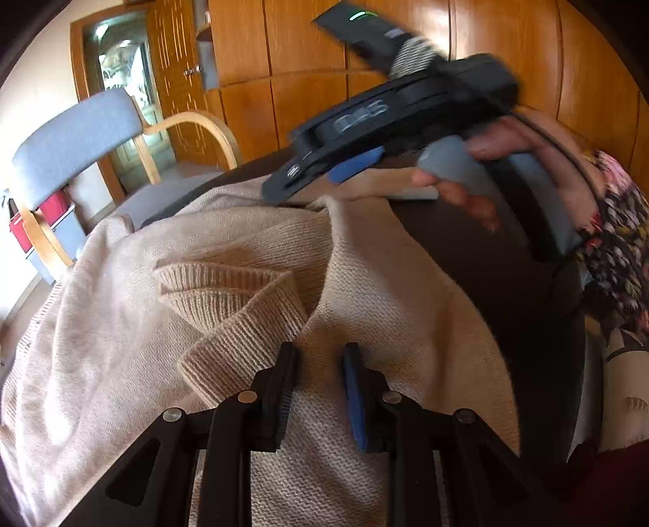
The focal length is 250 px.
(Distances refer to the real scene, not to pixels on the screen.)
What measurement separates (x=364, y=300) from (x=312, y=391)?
0.057m

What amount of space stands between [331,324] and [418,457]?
0.276ft

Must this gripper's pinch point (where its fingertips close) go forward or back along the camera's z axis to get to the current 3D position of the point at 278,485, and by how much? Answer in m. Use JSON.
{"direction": "back", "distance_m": 0.051}

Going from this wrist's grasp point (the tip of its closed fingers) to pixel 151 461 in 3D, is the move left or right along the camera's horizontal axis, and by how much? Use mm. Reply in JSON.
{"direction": "left", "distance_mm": 54}

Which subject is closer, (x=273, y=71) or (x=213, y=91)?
(x=273, y=71)

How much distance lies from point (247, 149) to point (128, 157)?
2040 mm

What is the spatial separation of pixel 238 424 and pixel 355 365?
0.055 m

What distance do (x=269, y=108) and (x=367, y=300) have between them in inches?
51.35

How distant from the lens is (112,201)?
1.773 metres

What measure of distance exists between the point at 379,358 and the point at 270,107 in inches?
52.15

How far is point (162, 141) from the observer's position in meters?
2.342

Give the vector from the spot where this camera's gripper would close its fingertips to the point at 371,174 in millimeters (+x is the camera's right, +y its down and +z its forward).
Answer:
(61, -156, 121)

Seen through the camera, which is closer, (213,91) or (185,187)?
(185,187)

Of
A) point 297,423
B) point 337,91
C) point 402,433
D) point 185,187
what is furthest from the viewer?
point 337,91

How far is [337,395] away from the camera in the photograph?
0.344 feet

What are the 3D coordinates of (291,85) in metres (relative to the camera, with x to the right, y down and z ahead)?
(-0.111, -0.911, 0.871)

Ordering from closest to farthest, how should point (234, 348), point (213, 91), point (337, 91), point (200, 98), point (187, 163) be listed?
1. point (234, 348)
2. point (337, 91)
3. point (213, 91)
4. point (200, 98)
5. point (187, 163)

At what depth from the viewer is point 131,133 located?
0.536 meters

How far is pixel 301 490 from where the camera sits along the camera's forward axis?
78 mm

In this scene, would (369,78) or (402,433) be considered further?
(369,78)

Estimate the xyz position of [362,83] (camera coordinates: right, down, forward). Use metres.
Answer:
(0.178, -0.778, 0.724)

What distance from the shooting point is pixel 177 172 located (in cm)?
211.0

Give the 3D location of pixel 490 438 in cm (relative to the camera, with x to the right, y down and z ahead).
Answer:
(5.8, 5.0, 5.6)

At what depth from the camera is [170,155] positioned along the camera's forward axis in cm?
242.9

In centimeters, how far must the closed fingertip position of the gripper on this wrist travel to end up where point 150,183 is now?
96.2

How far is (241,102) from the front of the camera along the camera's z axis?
3.518 ft

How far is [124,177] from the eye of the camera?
6.512 feet
